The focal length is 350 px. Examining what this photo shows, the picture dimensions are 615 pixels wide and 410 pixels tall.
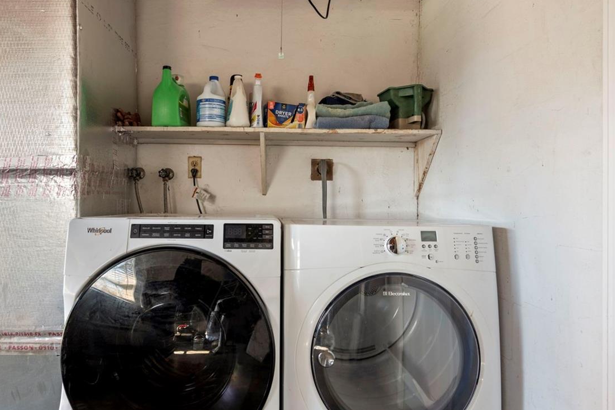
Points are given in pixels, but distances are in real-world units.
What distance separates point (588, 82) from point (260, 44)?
1.39 metres

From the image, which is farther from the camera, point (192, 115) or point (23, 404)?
point (192, 115)

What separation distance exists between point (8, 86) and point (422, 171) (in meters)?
1.83

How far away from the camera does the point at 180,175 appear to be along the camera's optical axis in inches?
69.6

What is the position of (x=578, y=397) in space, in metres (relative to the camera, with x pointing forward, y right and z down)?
(1.02, 0.73, 0.53)

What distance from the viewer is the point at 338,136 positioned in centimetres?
165

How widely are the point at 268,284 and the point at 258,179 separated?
83cm

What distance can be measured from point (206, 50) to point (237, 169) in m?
0.64

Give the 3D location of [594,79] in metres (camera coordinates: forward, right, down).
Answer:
(1.02, 0.73, -0.32)

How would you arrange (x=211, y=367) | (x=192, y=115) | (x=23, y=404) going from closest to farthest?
(x=211, y=367) < (x=23, y=404) < (x=192, y=115)

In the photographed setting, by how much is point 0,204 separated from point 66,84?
1.67 ft

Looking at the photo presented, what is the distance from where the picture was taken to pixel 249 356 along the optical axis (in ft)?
3.50

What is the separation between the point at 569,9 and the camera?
3.61ft

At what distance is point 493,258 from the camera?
122 centimetres

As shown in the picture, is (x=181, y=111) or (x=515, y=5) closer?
(x=515, y=5)

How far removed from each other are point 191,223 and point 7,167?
29.8 inches

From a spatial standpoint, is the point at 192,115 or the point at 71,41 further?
the point at 192,115

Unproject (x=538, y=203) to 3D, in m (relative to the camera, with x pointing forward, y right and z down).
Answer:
(1.17, 0.70, 0.00)

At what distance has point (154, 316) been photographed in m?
1.03

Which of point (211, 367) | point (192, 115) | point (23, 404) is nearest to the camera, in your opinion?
point (211, 367)

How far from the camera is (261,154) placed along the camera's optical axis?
5.41ft

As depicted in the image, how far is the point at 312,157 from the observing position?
6.13 ft

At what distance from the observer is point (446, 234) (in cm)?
120
